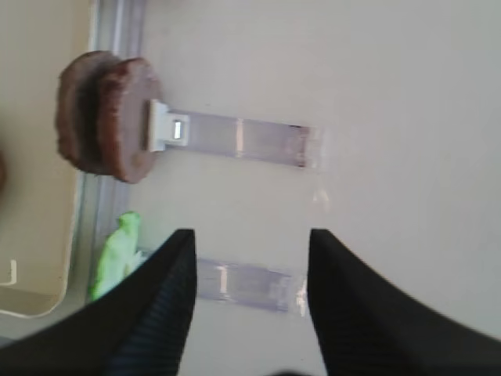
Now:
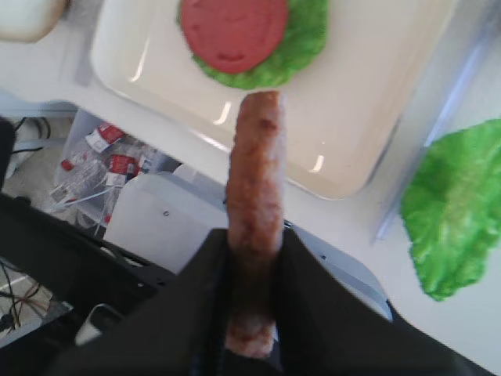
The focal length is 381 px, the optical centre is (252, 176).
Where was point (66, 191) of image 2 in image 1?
out of view
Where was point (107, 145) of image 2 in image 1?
out of view
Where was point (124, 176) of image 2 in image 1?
out of view
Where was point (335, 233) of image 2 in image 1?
hidden
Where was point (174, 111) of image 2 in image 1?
out of view
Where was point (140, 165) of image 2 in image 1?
out of view
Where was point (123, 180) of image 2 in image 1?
out of view
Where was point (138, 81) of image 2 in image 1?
out of view
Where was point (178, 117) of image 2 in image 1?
out of view
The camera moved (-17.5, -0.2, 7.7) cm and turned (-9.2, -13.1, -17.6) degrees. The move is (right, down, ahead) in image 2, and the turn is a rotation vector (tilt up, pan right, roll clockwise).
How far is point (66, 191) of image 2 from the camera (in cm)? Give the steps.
Same point in image 1: out of view, so can't triangulate
Depth by eye ≈ 110.1 cm
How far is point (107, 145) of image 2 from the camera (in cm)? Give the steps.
Same point in image 1: out of view, so can't triangulate
Depth by eye ≈ 112.8 cm
